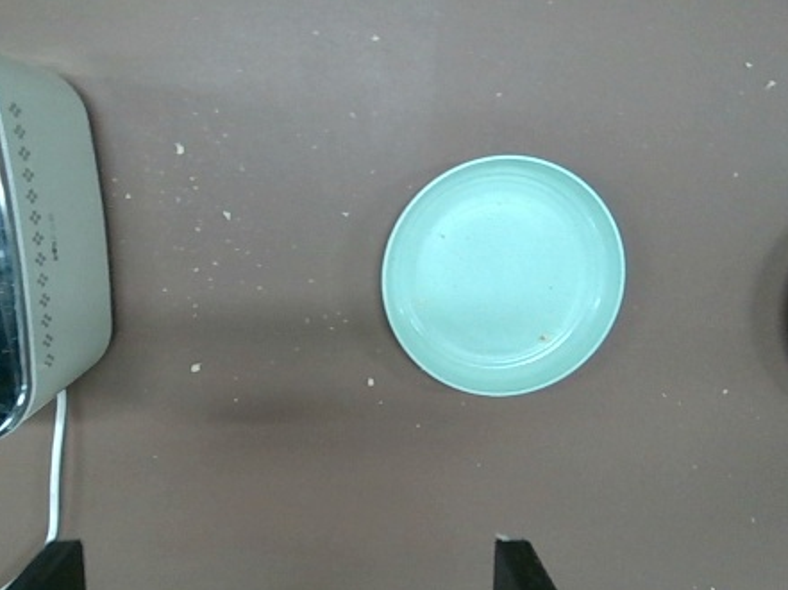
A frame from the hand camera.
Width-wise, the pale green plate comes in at 19.9 centimeters.
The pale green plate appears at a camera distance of 57.9 centimeters.
